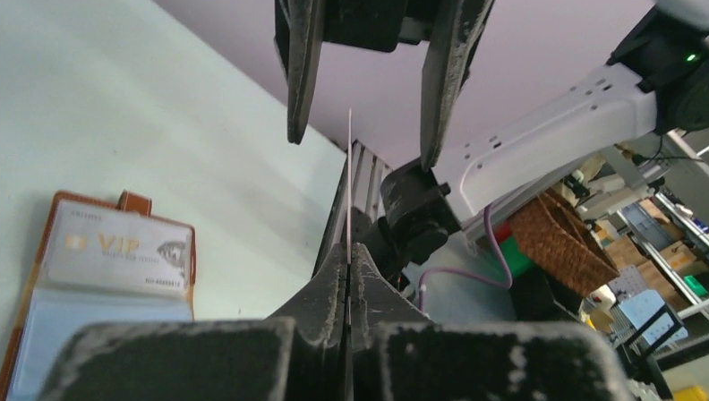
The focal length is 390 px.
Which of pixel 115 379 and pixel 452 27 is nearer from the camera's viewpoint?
pixel 115 379

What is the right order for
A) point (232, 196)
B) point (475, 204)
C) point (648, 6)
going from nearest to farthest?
point (475, 204)
point (232, 196)
point (648, 6)

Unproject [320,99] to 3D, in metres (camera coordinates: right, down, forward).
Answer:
(-0.062, -0.181, 0.694)

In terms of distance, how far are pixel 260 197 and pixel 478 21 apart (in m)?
0.343

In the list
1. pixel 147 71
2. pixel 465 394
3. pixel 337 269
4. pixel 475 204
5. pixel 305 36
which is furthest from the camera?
pixel 147 71

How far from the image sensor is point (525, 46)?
0.611m

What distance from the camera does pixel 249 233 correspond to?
39.1cm

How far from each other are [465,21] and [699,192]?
90.7 centimetres

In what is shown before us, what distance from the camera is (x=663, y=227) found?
381.6 centimetres

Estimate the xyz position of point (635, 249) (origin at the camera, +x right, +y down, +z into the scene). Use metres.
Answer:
(2.789, 0.486, 3.788)

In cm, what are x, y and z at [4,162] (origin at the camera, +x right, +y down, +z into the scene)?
(-25.2, -2.7, 27.5)

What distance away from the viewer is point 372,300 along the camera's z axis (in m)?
0.088

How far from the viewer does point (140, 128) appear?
384 mm

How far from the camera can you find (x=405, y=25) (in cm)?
19.1

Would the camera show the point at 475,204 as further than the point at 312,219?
No

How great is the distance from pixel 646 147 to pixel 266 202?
0.780 m

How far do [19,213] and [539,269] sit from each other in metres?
0.736

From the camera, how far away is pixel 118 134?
1.185ft

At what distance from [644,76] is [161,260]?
1.404 ft

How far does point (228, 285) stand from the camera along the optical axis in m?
0.334

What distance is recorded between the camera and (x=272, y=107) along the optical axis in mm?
597

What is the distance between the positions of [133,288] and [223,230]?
113mm

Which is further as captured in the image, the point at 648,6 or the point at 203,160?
the point at 648,6
